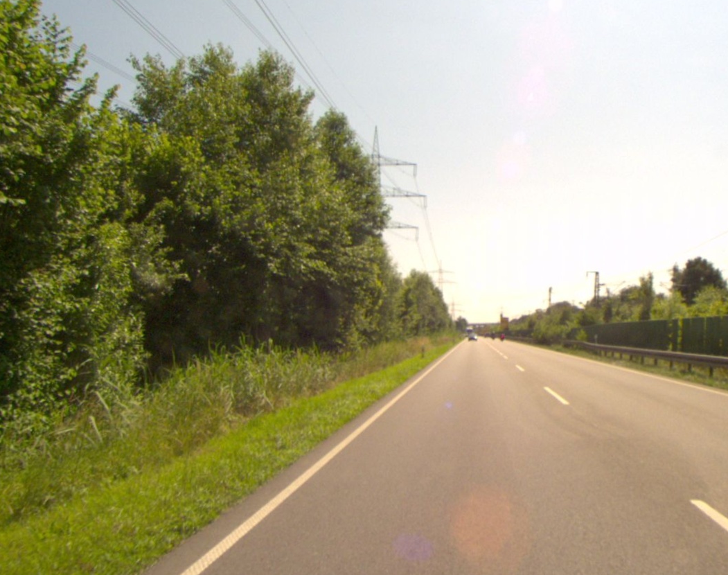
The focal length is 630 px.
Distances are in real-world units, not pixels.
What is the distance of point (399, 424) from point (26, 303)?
20.1ft

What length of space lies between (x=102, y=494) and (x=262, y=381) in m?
6.86

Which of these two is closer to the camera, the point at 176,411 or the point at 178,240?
the point at 176,411

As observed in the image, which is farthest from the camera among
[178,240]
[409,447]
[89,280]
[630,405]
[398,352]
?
[398,352]

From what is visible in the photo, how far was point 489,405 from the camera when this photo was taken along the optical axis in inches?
547

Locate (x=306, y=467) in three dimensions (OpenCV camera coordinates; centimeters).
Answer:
(-68, 236, 832)

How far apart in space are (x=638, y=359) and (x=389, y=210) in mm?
13288

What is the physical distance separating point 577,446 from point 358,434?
371 centimetres

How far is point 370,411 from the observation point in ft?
44.4

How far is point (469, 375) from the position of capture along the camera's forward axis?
911 inches

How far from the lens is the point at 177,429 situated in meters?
10.2

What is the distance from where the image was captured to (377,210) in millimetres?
28590

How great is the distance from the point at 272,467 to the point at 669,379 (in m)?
15.6

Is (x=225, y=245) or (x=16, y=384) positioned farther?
(x=225, y=245)

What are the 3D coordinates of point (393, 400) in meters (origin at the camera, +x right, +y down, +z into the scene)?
(0.84, 2.83, 15.54)

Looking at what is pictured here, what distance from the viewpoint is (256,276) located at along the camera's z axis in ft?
58.1

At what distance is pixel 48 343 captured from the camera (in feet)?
39.0

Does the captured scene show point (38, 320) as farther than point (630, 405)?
No

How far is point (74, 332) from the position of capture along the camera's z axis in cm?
1174

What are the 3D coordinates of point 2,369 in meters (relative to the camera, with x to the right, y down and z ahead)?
(-4.81, 1.17, 9.51)

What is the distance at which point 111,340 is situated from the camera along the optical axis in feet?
42.6

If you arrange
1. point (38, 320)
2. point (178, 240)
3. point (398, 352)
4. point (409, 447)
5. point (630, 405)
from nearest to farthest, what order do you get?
point (409, 447) → point (38, 320) → point (630, 405) → point (178, 240) → point (398, 352)

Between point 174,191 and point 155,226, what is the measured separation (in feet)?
3.92
